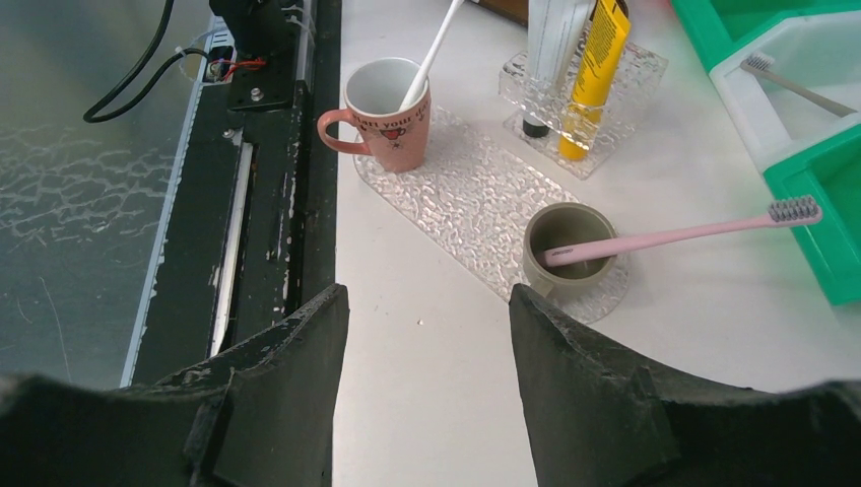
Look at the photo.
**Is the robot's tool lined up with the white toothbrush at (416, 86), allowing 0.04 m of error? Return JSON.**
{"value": false}

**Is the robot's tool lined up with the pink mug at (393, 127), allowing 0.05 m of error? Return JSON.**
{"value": false}

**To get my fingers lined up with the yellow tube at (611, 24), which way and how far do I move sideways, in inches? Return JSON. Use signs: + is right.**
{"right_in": 5}

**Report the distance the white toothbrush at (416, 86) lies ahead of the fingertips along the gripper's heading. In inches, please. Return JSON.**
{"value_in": 9}

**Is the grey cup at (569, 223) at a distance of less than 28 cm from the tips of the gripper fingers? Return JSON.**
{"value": true}

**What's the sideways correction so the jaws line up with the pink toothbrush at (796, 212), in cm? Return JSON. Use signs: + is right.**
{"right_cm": 19}

